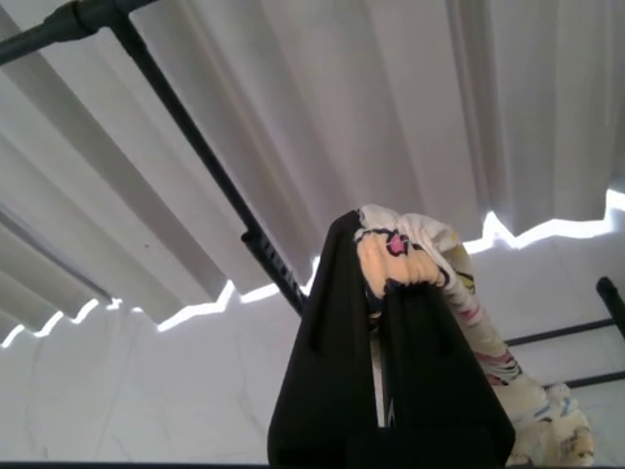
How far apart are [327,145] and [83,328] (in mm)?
1263

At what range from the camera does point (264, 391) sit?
128.7cm

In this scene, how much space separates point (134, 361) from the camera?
59.83 inches

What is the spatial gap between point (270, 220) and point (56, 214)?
0.626 m

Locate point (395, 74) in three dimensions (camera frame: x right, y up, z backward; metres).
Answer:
(0.190, 0.367, -0.969)

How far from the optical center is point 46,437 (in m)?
1.454

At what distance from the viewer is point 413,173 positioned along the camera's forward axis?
118.4cm

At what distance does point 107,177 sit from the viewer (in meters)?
1.176

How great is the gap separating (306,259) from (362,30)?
78.5 cm

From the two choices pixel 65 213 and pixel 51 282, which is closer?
pixel 65 213

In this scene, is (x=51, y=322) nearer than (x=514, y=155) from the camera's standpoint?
No

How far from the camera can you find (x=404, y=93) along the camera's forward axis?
3.290 ft

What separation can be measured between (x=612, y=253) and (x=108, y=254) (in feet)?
5.071

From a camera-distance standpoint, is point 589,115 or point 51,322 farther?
point 51,322

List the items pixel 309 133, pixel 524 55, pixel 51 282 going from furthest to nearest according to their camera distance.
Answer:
pixel 51 282, pixel 309 133, pixel 524 55

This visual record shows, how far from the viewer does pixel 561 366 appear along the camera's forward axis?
41.66 inches

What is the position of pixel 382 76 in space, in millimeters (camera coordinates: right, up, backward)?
(161, 364, -973)

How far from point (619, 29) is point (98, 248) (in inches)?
59.21

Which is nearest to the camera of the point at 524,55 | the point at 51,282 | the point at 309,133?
the point at 524,55

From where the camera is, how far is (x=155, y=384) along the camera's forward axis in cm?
143.2

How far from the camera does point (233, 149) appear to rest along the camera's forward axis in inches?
44.59

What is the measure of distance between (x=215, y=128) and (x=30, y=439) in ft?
4.178

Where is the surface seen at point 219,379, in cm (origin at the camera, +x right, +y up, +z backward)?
(-29.7, -46.6, -136.2)
